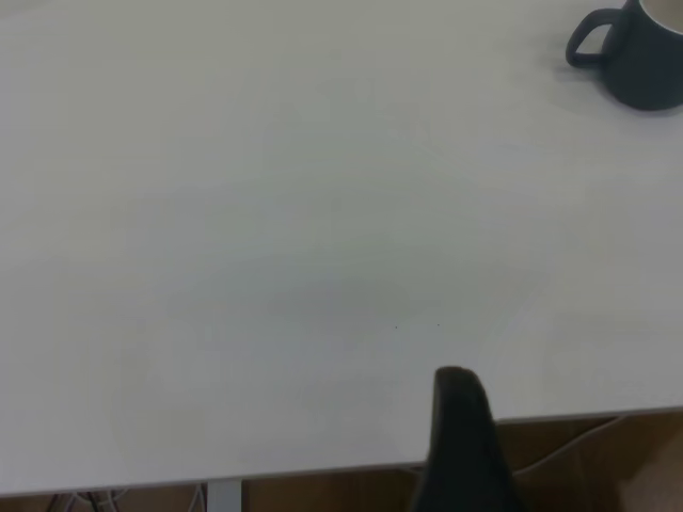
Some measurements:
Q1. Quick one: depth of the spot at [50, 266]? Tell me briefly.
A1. From where the picture was taken, the spot at [50, 266] is about 51.7 centimetres away.

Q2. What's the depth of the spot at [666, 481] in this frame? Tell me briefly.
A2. Looking through the camera, the spot at [666, 481] is about 126.8 centimetres away.

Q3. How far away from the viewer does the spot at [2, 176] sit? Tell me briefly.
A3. Relative to the camera, the spot at [2, 176] sits at a depth of 55.3 centimetres.

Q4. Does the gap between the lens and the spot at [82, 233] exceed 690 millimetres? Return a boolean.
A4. False

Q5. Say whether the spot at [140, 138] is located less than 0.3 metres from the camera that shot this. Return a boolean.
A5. False

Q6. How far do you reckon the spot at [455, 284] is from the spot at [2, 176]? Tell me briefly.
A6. Measured point to point, the spot at [455, 284] and the spot at [2, 176] are 38.5 centimetres apart.

